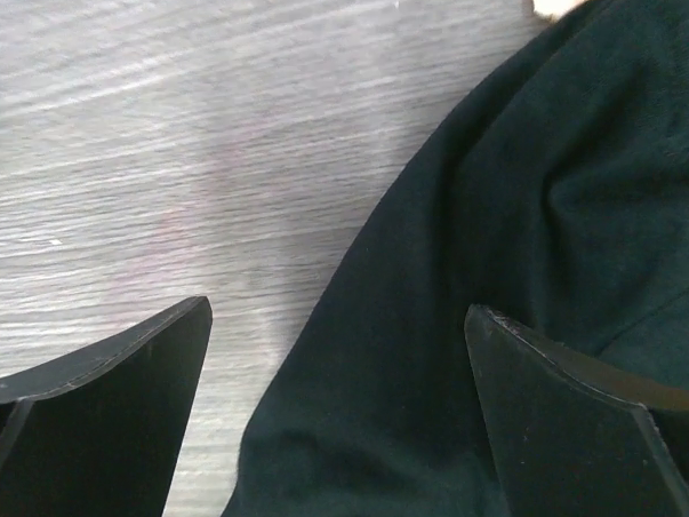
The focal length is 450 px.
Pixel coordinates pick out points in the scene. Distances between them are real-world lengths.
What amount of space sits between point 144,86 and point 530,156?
0.138 meters

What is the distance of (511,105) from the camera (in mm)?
129

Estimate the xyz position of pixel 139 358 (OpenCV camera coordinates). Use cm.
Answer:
(-4.6, 2.3, 10.0)

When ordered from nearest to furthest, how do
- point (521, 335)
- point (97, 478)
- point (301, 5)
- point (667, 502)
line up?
1. point (667, 502)
2. point (97, 478)
3. point (521, 335)
4. point (301, 5)

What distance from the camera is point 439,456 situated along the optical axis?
0.488 ft

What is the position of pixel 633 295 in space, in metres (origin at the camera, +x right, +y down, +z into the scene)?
(0.085, 0.011, 0.131)

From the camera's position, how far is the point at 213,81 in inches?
6.33

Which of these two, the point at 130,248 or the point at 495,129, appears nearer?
the point at 495,129

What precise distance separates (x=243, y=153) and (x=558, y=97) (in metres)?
0.103

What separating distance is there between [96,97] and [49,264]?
0.071 meters

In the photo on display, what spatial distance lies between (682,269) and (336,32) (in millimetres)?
130

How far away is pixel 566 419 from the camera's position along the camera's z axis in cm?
8.3

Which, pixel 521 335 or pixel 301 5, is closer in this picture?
pixel 521 335

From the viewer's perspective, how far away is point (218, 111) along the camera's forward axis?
6.37 inches

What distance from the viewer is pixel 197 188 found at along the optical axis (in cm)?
16.7

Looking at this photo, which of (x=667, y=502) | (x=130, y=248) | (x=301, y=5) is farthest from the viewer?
(x=130, y=248)

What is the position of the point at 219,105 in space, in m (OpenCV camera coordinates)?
(-0.045, -0.055, 0.162)

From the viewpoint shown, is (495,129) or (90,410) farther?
(495,129)

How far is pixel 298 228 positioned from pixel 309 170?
0.068ft

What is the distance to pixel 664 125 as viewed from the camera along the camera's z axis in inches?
4.79

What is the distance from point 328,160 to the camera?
15.7 centimetres

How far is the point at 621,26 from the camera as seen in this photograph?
12.0cm

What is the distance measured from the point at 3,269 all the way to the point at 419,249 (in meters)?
0.175
